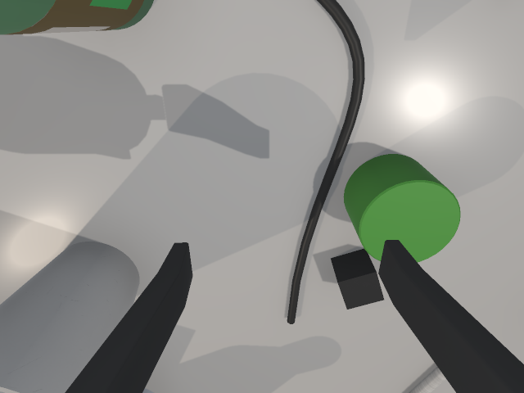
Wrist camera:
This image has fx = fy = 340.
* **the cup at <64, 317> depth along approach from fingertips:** 0.8 inches
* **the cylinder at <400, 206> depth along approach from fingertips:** 1.9 inches
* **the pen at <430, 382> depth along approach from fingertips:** 2.9 inches
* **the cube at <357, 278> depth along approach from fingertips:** 2.4 inches
